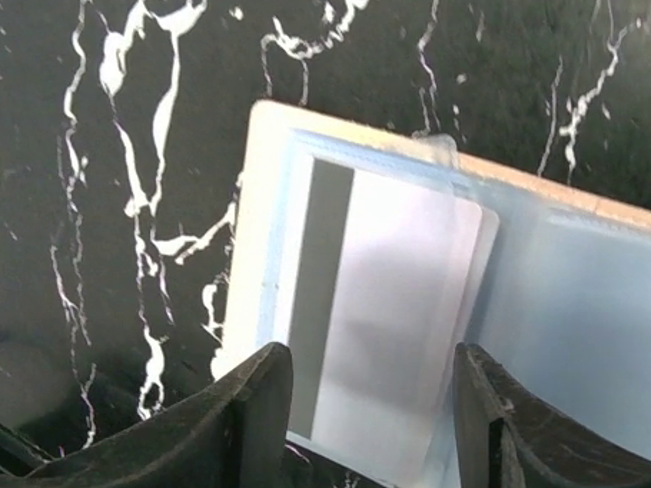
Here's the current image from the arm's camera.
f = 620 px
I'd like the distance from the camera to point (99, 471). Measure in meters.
0.072 meters.
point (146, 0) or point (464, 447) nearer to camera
Point (464, 447).
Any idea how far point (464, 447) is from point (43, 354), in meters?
0.231 meters.
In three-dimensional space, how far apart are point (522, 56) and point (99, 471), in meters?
0.126 meters.
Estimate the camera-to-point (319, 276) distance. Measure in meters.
0.178 meters.
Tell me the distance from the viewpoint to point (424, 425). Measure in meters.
0.171 meters.
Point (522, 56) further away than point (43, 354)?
No.
